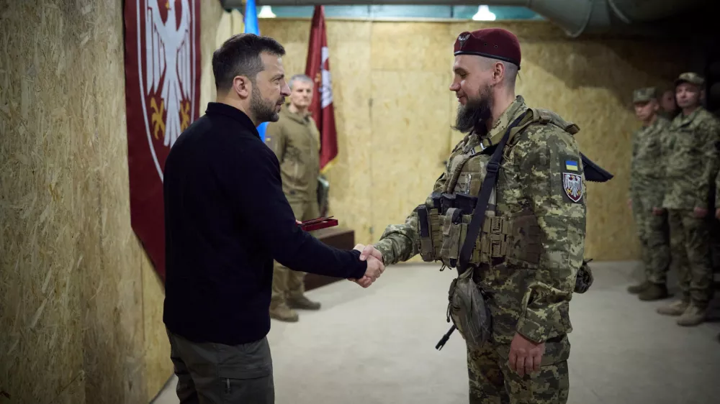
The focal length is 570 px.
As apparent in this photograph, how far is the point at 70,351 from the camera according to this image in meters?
2.09

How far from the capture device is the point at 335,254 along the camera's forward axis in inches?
70.0

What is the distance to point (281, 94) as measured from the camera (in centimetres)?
181

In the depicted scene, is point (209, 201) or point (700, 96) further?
point (700, 96)

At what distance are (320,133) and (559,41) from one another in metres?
2.77

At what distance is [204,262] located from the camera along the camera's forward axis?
5.29 feet

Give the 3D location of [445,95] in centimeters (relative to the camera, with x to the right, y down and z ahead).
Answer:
(92, -115, 619)

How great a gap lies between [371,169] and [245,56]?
457 centimetres

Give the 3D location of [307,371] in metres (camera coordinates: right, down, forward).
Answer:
(-0.32, 1.02, 3.47)

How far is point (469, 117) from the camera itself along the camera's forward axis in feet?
6.55

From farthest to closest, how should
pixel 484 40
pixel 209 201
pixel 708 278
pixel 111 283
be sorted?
pixel 708 278 → pixel 111 283 → pixel 484 40 → pixel 209 201

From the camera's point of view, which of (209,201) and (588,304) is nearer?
(209,201)

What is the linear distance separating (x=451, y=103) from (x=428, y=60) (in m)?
0.52

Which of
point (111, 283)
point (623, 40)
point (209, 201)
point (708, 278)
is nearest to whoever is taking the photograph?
point (209, 201)

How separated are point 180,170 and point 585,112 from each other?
560 cm

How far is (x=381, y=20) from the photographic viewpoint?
6059 mm

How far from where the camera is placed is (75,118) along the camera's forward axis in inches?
84.6

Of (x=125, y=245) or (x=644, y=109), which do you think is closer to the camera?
(x=125, y=245)

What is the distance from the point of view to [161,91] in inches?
116

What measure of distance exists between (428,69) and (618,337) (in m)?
3.35

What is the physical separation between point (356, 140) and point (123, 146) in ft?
12.4

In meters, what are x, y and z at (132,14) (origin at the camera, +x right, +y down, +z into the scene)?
(-1.03, -0.85, 2.61)

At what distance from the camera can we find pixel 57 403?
1982 millimetres
